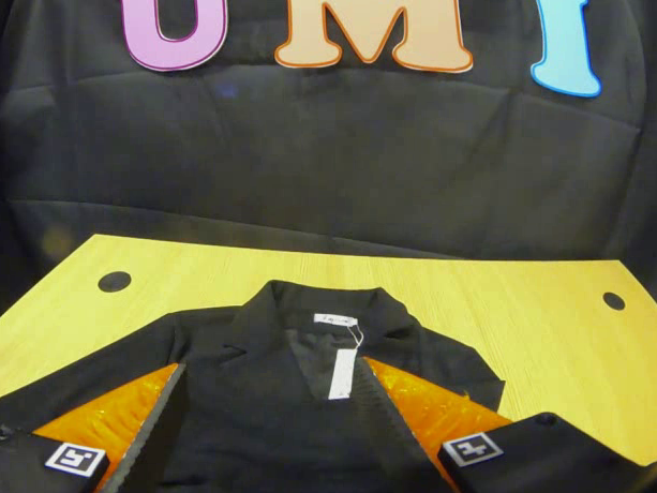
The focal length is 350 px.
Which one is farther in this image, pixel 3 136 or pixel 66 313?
pixel 3 136

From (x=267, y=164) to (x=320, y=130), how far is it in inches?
5.21

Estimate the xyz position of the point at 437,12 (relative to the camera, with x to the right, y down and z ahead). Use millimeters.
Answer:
(222, -463, 477)

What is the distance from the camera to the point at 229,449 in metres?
0.255

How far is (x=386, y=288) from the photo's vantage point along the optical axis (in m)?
0.516

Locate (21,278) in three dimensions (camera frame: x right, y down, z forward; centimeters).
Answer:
(-97.8, 11.9, 81.8)

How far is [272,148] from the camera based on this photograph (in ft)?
2.150

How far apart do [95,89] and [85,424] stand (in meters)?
0.833

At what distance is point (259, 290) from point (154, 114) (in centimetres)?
50.1

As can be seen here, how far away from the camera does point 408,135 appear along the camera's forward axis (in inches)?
24.08

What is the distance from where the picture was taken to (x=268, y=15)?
0.511 m

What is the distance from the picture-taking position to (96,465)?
0.056 metres

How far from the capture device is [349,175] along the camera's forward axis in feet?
2.180

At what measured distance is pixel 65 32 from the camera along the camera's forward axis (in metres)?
0.518

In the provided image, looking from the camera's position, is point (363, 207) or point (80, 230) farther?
point (80, 230)

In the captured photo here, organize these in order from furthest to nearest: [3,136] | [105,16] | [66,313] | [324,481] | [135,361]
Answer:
[3,136]
[105,16]
[66,313]
[135,361]
[324,481]

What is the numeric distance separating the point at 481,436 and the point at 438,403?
1.28 inches
